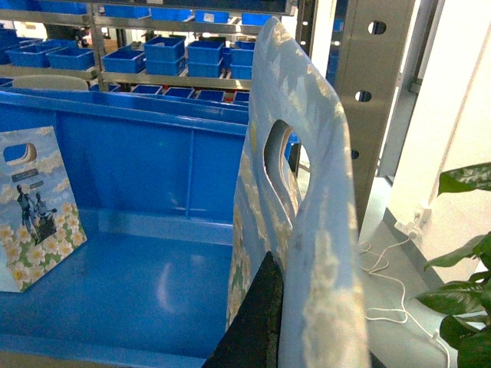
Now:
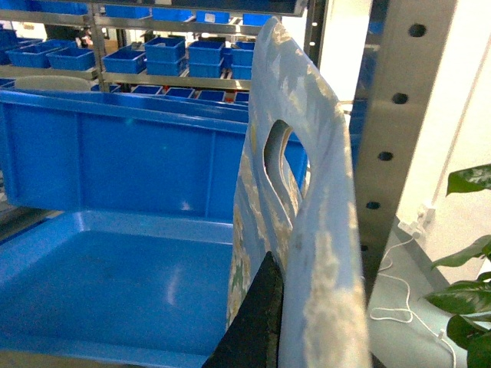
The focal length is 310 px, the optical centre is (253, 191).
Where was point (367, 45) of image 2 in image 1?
[332, 43]
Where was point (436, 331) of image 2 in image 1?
[431, 331]
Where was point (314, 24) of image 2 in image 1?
[305, 23]
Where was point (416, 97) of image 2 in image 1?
[380, 95]
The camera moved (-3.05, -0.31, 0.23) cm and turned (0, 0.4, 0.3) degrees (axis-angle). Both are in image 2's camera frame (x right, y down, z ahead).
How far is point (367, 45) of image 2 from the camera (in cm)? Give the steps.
In image 1: (332, 43)
Lens distortion: small
Corrected for the turn = (332, 43) rotated by (0, -0.4, -0.3) degrees = (329, 43)
Disparity in x = 329 - 367 = -38 px
Pixels from centre = 329 - 253 = 76 px
Depth = (focal length × move right - pixels from centre × move ahead) / disparity = (310 × (-3.05) - 76 × 0.23) / (-38) = (-945.5 - 17.48) / (-38) = -962.98 / (-38) = 25.3 cm
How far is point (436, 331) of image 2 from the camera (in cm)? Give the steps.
In image 1: (431, 331)
Lens distortion: small
Corrected for the turn = (431, 331) rotated by (0, -0.4, -0.3) degrees = (429, 330)
Disparity in x = 429 - 436 = -7 px, too small to triangulate
Depth ≈ 137.1 cm
